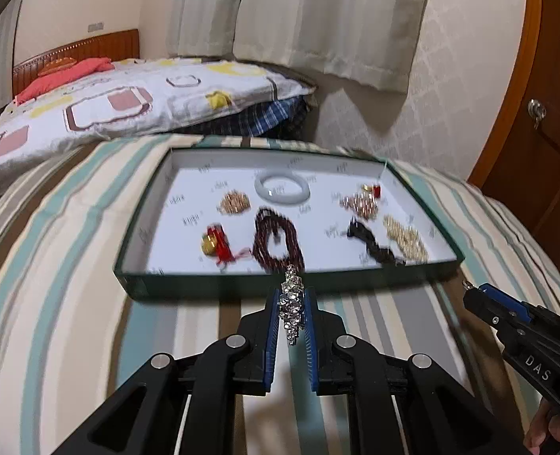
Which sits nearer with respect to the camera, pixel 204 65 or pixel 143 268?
pixel 143 268

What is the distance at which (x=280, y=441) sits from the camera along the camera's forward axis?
0.108 metres

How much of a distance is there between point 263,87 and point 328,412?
89.3cm

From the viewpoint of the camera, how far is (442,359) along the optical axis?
0.156 meters

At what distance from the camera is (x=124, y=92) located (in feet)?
1.769

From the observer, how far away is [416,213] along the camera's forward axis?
295 millimetres

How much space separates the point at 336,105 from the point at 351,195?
76.3cm

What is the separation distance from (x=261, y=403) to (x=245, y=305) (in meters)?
0.077

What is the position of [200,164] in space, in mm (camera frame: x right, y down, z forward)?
(-110, -88, 319)

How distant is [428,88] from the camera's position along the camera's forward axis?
640 millimetres

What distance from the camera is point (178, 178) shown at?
298mm

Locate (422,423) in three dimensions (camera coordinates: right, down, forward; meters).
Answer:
(0.034, 0.048, 0.037)

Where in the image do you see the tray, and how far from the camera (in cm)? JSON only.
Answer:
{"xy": [212, 286], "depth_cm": 16.8}

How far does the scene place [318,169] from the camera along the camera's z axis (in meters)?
0.352

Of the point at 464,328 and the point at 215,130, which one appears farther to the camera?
the point at 215,130

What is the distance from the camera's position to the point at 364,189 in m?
0.341

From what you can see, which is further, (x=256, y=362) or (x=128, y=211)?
(x=128, y=211)

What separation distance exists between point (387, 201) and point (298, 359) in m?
0.262
